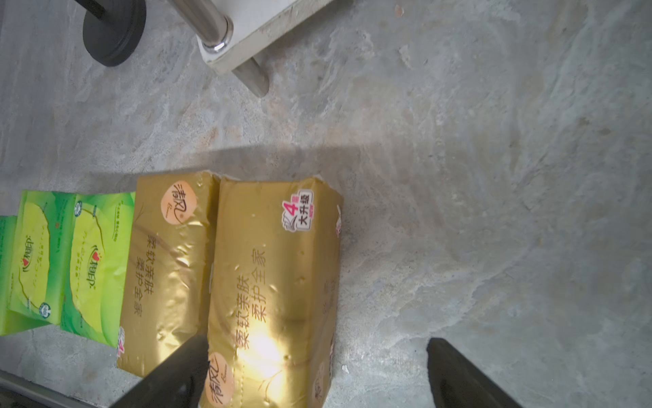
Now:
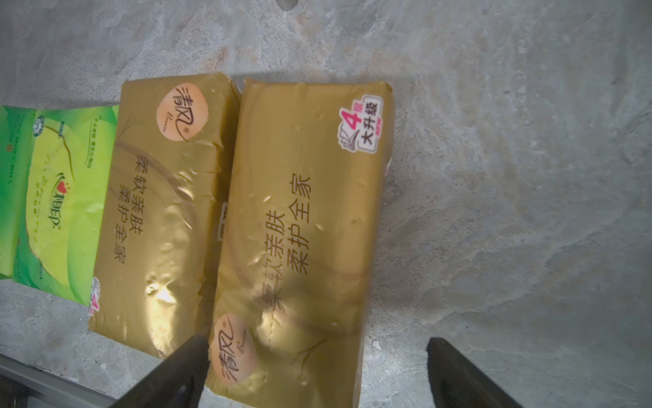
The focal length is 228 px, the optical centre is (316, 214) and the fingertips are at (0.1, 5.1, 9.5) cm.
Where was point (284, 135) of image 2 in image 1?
[246, 221]
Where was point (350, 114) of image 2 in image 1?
[290, 204]
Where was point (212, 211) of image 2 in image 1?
[203, 273]
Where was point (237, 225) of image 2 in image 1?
[219, 286]
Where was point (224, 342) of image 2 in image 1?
[213, 374]
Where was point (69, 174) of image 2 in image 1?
[100, 246]
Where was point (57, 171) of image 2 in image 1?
[92, 244]
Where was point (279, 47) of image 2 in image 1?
[256, 126]
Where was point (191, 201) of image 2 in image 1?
[187, 267]
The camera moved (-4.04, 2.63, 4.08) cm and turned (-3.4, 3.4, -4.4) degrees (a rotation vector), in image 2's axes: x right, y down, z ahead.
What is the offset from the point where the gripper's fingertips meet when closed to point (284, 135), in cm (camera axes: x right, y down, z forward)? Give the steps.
Same point in image 1: (246, 221)
Lens distortion: small, but non-square pixels can throw off triangulation
Depth ≈ 11.1 cm
Right of the camera ≈ -1.6 cm
Down from the camera ≈ -3.6 cm
From the fingertips = (right, down, depth) - fingertips = (-1.6, -3.6, 11.1) - (0.1, 5.1, 9.5) = (-1.7, -8.7, 1.6) cm
Would the fingertips close on that exact spot? no
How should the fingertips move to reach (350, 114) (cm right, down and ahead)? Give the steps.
Same point in image 1: (290, 204)
Lens distortion: small, but non-square pixels can throw off triangulation
Depth ≈ 10.6 cm
Right of the camera ≈ 1.6 cm
Down from the camera ≈ -4.3 cm
From the fingertips = (right, down, depth) - fingertips = (1.6, -4.3, 10.6) - (0.1, 5.1, 9.5) = (1.5, -9.4, 1.1) cm
Would the fingertips close on that exact spot? no
